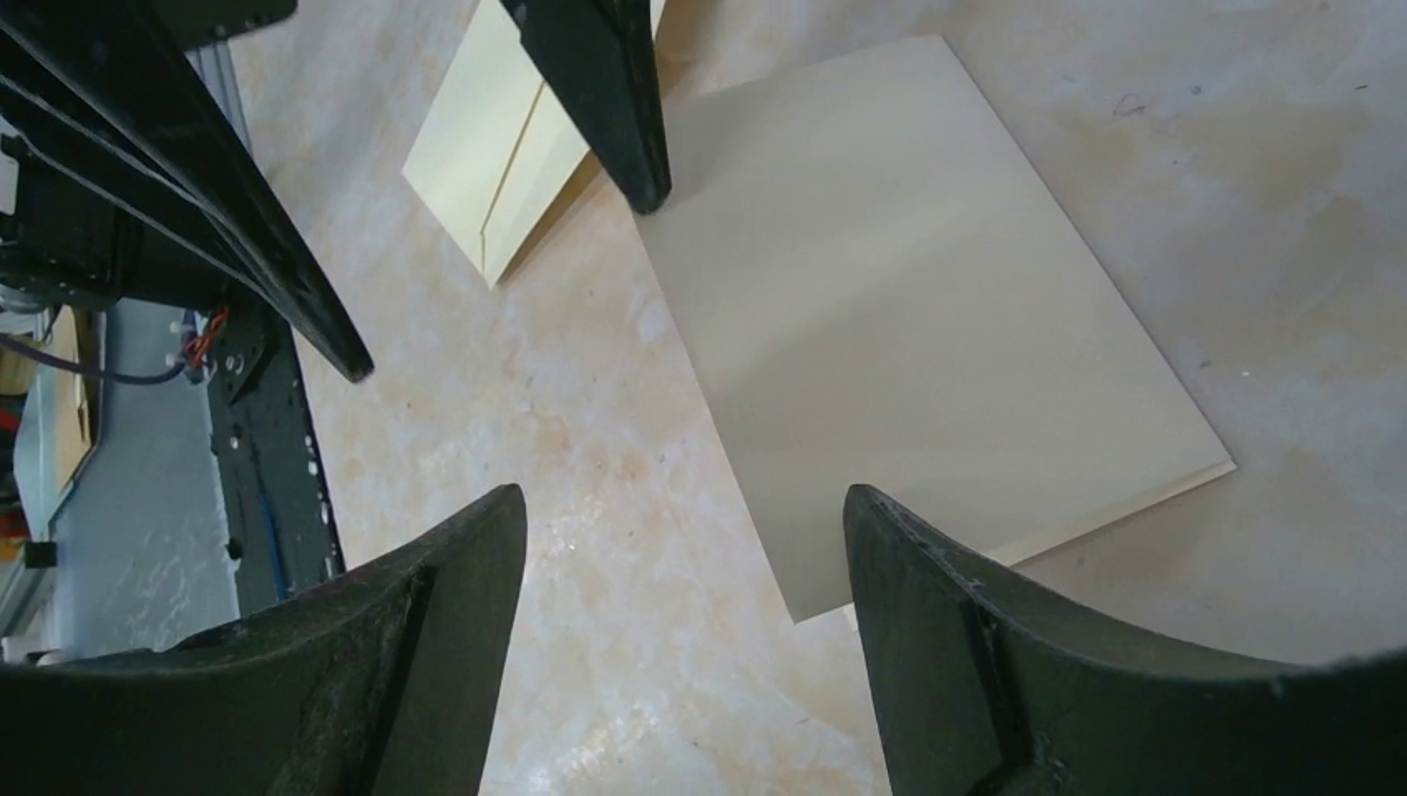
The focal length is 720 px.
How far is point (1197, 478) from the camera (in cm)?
15.9
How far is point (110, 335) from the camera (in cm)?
70.0
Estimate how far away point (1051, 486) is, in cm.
15.8
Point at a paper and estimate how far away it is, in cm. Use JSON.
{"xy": [925, 357], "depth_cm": 17.1}
